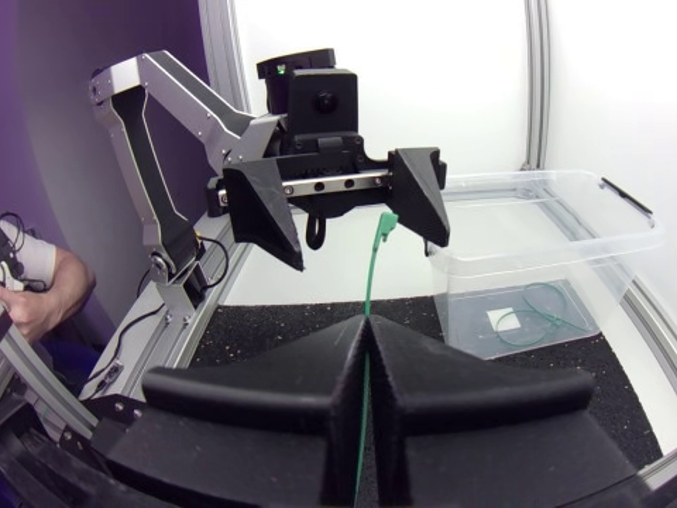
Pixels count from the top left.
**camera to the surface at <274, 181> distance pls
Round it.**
About 6 inches

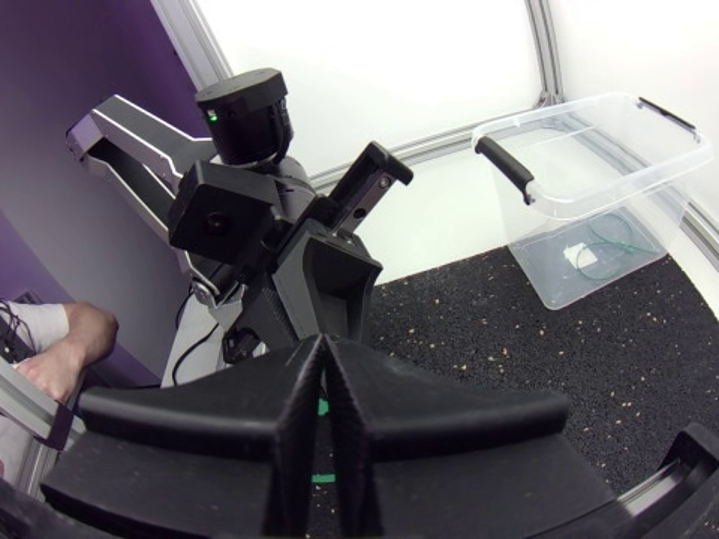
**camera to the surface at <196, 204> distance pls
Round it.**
About 6 inches

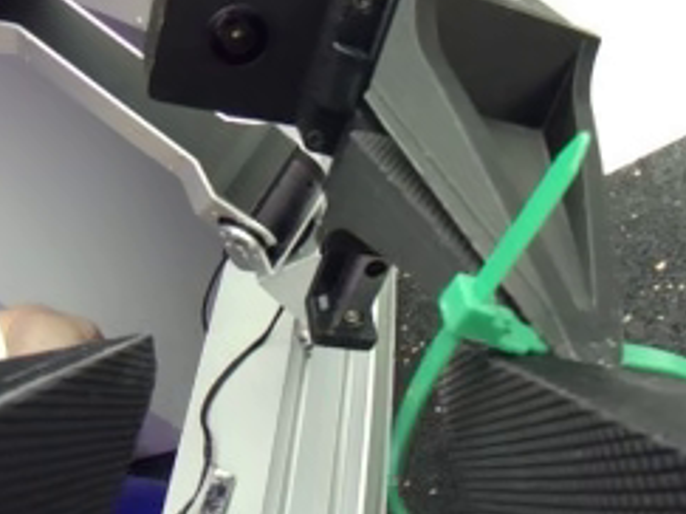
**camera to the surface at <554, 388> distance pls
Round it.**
About 3 inches

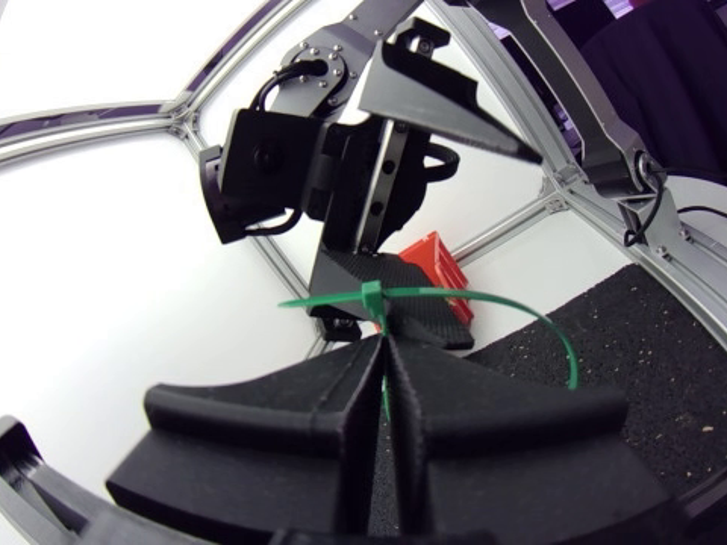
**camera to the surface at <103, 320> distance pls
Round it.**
About 19 inches

